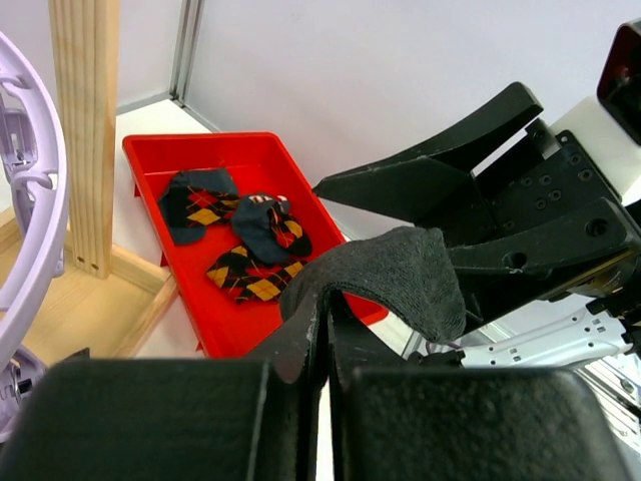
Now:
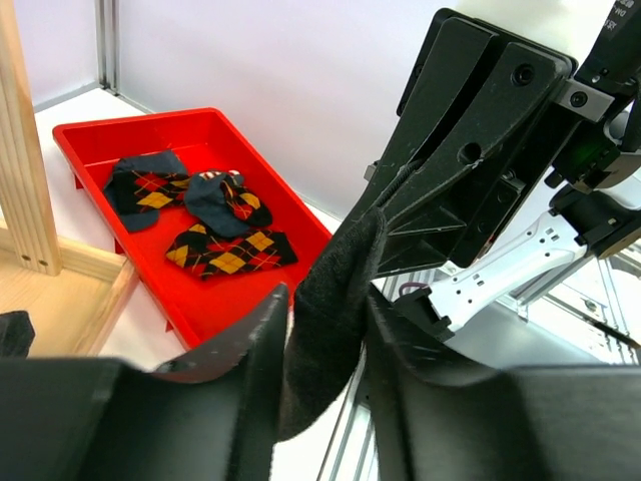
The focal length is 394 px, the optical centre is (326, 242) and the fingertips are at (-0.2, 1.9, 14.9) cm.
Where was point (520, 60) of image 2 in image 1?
[601, 214]
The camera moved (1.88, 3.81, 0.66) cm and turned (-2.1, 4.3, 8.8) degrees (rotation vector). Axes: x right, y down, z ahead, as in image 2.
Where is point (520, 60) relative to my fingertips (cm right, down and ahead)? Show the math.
Match in image 1: (601, 214)
Lens distortion: small
With the camera's turn undone = (601, 214) rotated by (2.1, -4.3, -8.8) degrees = (552, 163)
Disparity in y = 163 - 60 = 103 px
Pixels from centre = 163 - 242 = -79 px
Depth = (focal length · move down - pixels from centre · move ahead) / disparity = (394 · 3.81 - (-79) · 0.66) / 103 = (1501.14 - (-52.14)) / 103 = 1553.28 / 103 = 15.1 cm
Right of the camera = (x - centre x) · depth / focal length = (520 - 326) · 15.1 / 394 = 7.4 cm
Down from the camera = (y - centre y) · depth / focal length = (60 - 242) · 15.1 / 394 = -7.0 cm
Offset = (right, down, depth) - fingertips = (7.4, -7.0, 15.1) - (-0.2, 1.9, 14.9) = (7.6, -8.9, 0.2) cm
Between the fingers? no
